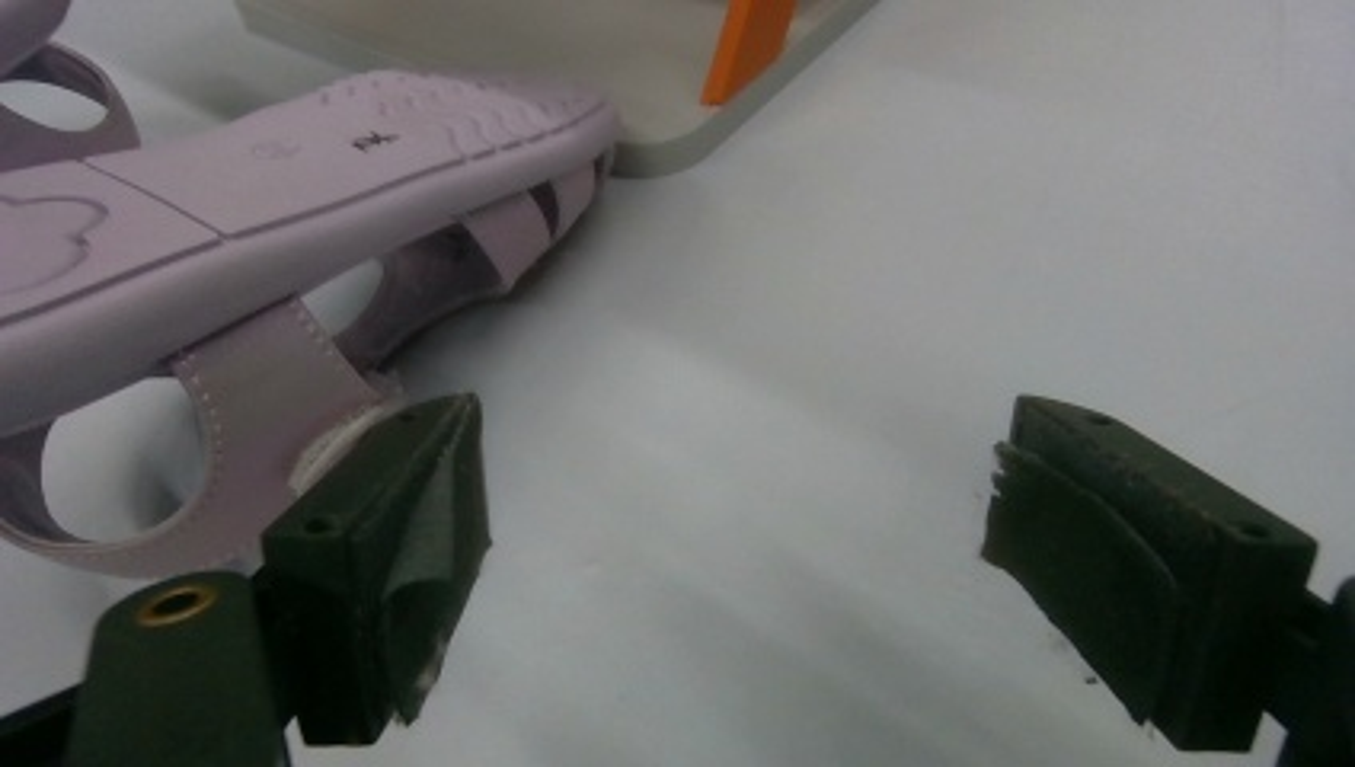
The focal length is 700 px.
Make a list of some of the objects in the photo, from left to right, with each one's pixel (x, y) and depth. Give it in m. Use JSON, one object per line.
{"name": "pink sandal", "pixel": [193, 257], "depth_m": 0.111}
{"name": "beige plastic tray", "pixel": [653, 59], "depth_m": 0.246}
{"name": "orange plastic object", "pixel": [755, 33], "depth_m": 0.213}

